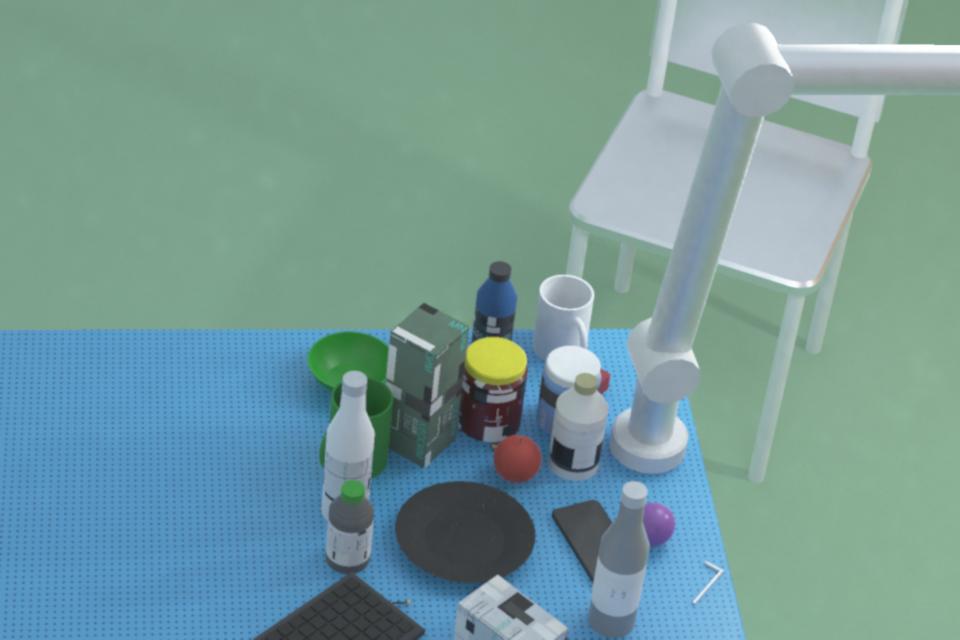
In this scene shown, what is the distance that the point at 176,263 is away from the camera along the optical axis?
188.78 inches

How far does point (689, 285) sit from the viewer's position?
323.2 centimetres

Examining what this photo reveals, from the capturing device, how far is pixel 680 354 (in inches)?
130.02

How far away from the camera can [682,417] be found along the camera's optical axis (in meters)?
3.510

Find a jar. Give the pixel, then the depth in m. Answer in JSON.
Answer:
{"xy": [492, 389], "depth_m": 3.368}

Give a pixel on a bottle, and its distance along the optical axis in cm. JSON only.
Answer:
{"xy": [621, 567], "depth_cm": 310.8}

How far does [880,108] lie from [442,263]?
3.043 ft

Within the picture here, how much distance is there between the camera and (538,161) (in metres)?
5.133

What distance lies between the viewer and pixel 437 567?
323.9 centimetres

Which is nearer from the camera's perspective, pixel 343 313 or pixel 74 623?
pixel 74 623

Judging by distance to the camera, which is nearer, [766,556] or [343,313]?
[766,556]

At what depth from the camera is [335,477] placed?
3242 mm

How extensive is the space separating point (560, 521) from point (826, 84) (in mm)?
680

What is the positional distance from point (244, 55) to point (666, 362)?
223.4 cm

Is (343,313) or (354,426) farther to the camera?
(343,313)

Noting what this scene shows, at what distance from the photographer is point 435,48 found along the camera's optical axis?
5.397 meters

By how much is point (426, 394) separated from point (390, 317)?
1434 millimetres

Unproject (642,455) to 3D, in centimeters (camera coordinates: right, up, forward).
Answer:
(21.6, -18.0, 339.8)

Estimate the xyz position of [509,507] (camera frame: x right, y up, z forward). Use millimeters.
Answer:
(38, -244, 3328)
